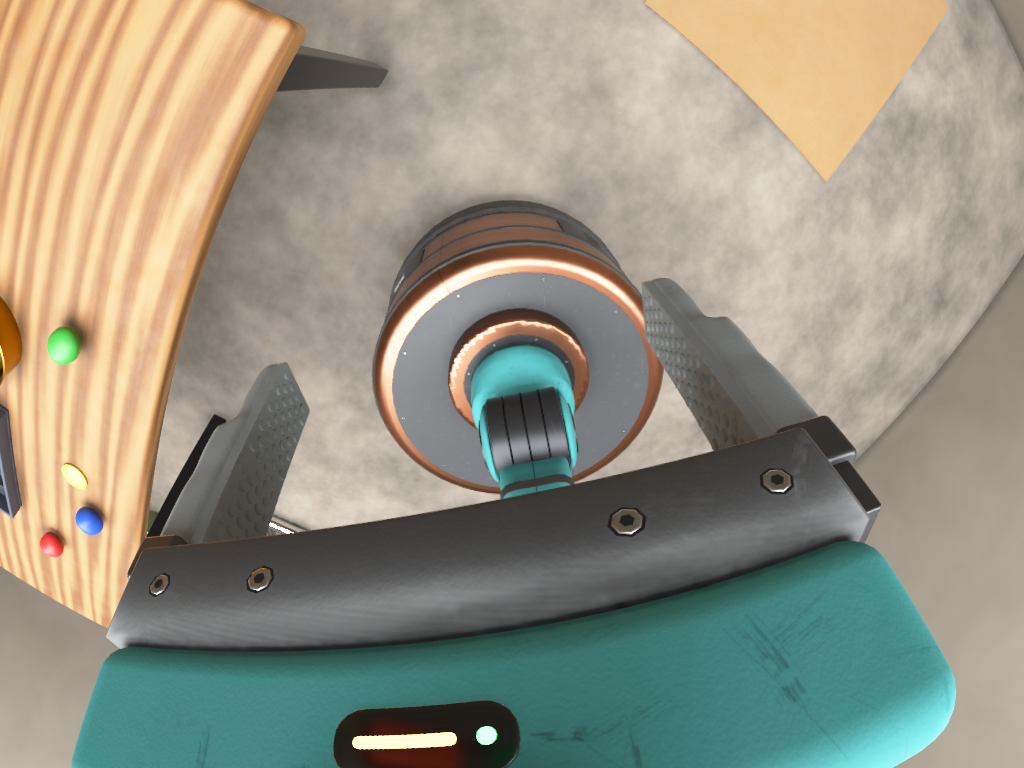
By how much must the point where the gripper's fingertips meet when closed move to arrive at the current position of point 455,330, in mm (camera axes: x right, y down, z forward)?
(-87, -85, 749)

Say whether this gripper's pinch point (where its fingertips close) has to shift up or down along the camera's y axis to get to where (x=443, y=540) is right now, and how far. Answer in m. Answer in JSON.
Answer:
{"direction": "down", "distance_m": 0.031}

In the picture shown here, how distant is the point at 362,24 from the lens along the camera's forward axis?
0.925 metres

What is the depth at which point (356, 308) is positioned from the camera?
52.22 inches

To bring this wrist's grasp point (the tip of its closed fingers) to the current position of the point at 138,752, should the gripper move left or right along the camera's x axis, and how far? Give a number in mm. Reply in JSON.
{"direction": "left", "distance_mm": 31}

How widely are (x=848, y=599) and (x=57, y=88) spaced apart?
64.7cm

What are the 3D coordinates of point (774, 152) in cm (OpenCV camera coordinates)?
(71.8, -63.3, 115.4)

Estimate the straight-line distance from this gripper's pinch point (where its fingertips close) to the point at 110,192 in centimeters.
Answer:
48.9

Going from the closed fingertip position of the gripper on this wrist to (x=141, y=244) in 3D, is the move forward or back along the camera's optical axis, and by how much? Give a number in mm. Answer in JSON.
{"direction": "forward", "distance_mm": 259}

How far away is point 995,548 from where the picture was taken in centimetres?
114.1

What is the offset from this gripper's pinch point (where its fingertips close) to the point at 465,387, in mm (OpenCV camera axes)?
(-69, 17, 757)

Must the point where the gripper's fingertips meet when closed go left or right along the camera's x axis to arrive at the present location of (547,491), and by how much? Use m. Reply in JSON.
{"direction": "right", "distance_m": 0.019}

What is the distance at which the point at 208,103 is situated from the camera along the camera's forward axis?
34.9 cm

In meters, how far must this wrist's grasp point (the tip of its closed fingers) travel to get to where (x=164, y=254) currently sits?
0.451

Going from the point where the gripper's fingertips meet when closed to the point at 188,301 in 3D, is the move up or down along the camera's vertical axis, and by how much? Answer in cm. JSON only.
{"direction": "up", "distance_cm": 8.1}

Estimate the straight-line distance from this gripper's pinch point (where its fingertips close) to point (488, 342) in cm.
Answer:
71.6

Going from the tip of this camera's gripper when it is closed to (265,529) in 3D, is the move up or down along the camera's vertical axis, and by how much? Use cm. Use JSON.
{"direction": "down", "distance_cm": 4.8}

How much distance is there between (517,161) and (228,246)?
79.9 centimetres

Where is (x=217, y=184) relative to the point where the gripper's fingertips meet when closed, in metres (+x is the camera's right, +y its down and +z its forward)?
(-0.263, -0.177, 0.244)

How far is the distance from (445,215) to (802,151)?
100.4cm
